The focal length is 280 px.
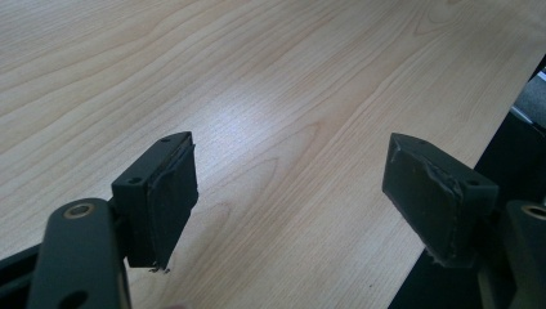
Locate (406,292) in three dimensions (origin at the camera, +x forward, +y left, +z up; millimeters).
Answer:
(154, -74, -77)

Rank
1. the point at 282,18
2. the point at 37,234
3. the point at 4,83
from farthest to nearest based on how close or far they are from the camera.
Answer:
1. the point at 282,18
2. the point at 4,83
3. the point at 37,234

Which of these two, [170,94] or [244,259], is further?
[170,94]

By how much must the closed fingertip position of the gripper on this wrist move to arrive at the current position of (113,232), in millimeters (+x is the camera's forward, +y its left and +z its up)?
(-43, 42, -23)

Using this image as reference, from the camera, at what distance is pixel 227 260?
0.143 meters

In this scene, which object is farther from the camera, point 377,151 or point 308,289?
point 377,151

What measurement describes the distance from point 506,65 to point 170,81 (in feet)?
0.951

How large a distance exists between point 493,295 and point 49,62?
0.228m

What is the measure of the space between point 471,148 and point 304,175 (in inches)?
5.28

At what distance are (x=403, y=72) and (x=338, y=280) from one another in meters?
0.166

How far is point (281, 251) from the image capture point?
15.0 centimetres

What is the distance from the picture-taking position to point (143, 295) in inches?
5.13

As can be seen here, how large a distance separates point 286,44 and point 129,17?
110mm

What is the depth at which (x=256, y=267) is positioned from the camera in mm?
145

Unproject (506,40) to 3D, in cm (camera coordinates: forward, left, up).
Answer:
(26.7, -22.5, 11.0)

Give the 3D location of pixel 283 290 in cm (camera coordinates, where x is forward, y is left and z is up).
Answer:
(14.3, -0.6, -7.0)

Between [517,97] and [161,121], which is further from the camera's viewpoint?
[517,97]

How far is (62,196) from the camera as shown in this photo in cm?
13.9

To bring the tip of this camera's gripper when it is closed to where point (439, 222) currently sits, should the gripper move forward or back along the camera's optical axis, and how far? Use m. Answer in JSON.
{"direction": "back", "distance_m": 0.029}

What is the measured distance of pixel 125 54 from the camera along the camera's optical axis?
178 millimetres

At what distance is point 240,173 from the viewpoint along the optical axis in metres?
0.163

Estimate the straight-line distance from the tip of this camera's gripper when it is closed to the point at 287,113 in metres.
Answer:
0.080

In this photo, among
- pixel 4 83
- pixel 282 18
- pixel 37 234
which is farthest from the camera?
pixel 282 18

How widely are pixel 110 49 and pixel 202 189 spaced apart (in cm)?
11.1

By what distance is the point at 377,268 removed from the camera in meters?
0.157

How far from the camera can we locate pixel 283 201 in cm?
16.1

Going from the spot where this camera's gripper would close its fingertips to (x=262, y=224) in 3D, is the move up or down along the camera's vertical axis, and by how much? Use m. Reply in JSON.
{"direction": "down", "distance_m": 0.043}
